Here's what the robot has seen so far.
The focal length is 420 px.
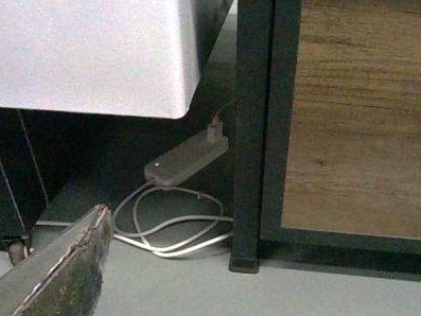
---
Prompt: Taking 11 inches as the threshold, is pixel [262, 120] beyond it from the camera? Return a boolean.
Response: true

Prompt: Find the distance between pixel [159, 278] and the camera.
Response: roughly 29.4 inches

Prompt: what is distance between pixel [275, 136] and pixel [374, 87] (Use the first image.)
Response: roughly 5.5 inches

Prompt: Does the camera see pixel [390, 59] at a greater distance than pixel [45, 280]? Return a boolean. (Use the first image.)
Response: true

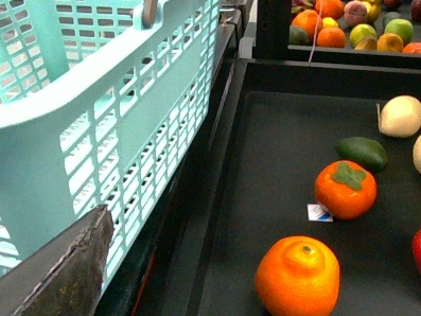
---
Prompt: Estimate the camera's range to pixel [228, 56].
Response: roughly 31.1 inches

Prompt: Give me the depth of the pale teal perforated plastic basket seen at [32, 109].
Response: roughly 7.4 inches

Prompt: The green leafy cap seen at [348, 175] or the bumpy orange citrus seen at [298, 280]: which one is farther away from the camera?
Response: the green leafy cap

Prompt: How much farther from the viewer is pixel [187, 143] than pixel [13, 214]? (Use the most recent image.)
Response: roughly 9.2 inches

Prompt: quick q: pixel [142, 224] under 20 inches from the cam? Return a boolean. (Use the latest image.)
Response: true

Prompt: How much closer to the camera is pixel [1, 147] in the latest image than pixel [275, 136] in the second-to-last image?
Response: 14.3 inches

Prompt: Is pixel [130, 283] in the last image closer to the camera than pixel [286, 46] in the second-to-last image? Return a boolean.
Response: true

